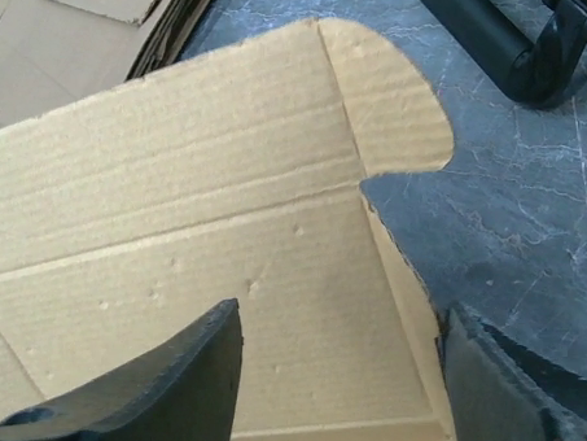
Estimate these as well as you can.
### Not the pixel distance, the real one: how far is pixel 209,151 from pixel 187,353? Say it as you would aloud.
Three inches

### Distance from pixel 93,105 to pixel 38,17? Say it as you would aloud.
Eighteen inches

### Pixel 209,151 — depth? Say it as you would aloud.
Seven inches

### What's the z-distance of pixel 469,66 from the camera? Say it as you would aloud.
Twelve inches

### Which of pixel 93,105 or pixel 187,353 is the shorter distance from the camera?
Pixel 187,353

